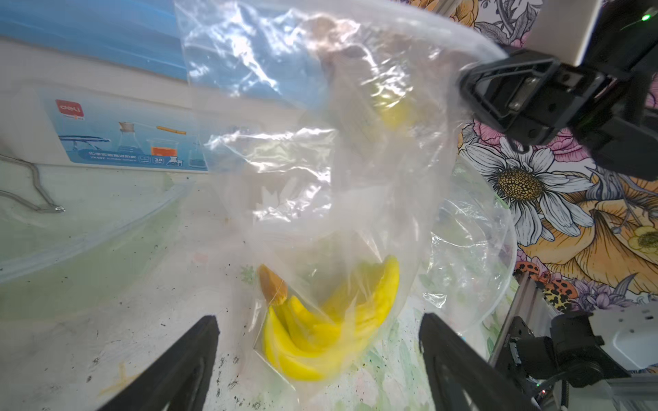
1. Euclidean distance, fingertips → the small red logo?
(A) 11 inches
(B) 16 inches
(C) 22 inches
(A)
